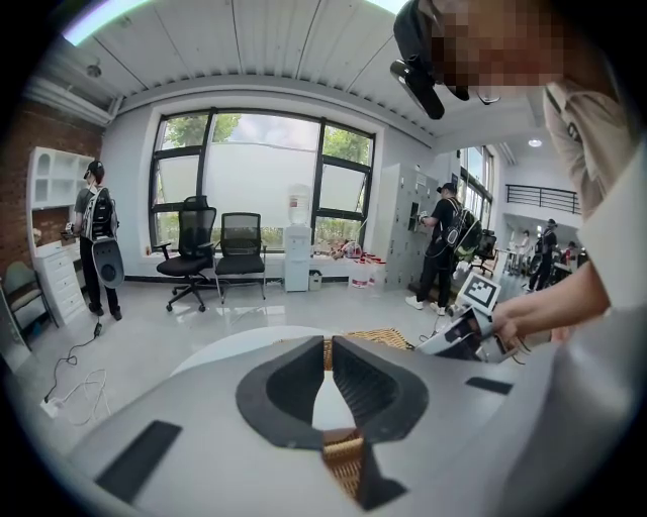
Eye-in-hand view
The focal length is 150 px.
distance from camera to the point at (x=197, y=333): 99 centimetres
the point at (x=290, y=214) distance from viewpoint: 176 centimetres
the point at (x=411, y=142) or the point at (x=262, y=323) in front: the point at (x=262, y=323)
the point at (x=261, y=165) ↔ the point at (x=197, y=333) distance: 218 centimetres
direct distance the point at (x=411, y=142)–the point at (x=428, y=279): 239 centimetres
